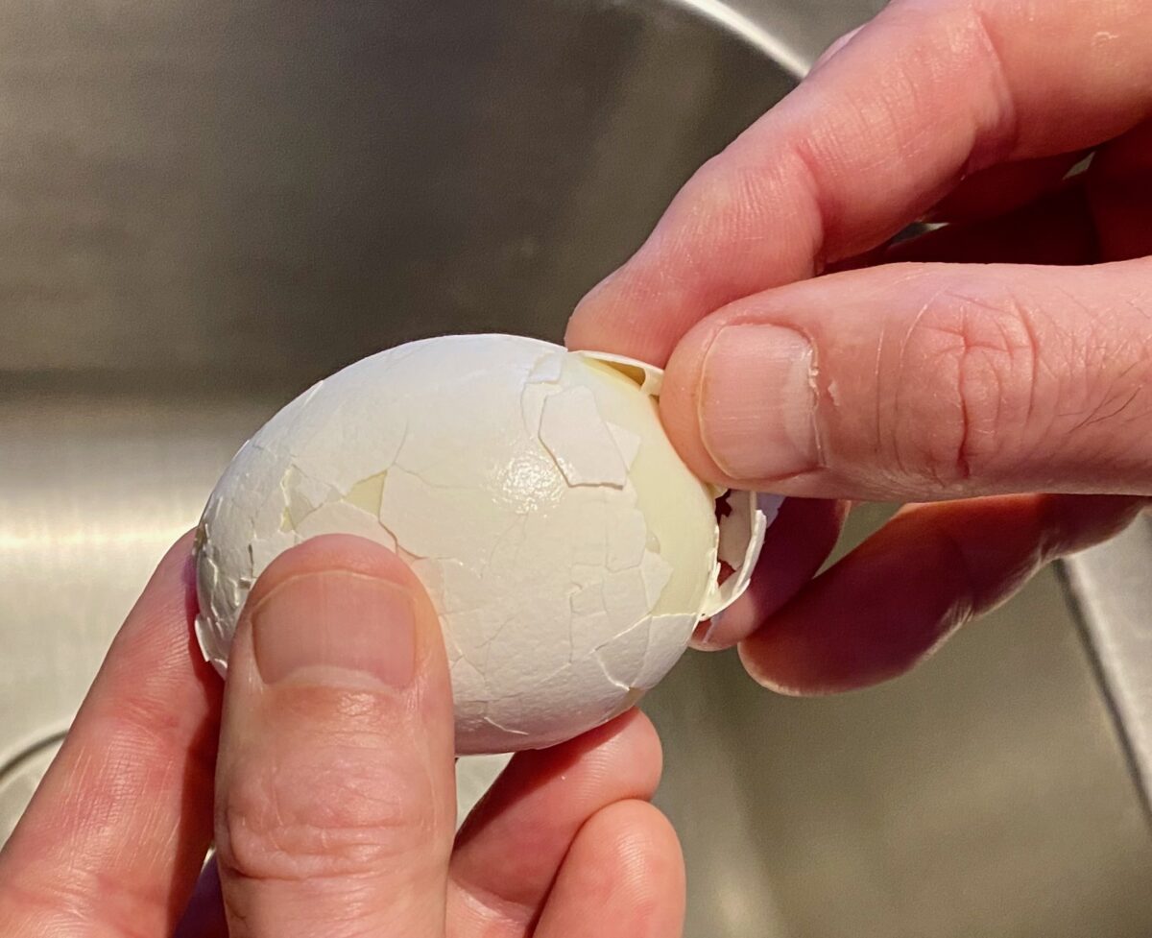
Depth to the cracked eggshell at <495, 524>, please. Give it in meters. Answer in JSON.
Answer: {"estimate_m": 0.162}
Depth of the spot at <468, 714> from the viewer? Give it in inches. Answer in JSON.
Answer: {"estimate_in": 6.6}
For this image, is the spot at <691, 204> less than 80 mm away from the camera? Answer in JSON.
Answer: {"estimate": false}
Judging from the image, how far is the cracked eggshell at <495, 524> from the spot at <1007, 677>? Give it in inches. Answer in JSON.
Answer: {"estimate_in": 4.1}
